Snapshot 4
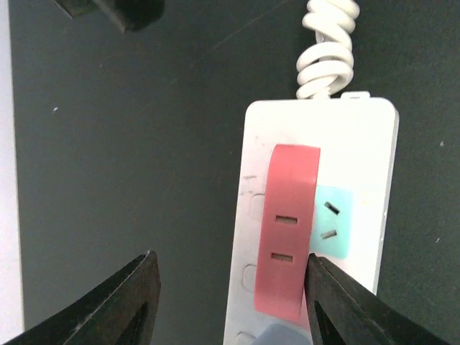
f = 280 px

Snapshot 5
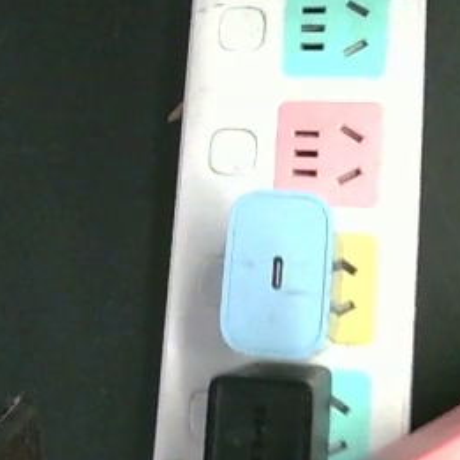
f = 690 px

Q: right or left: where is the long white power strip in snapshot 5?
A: Right.
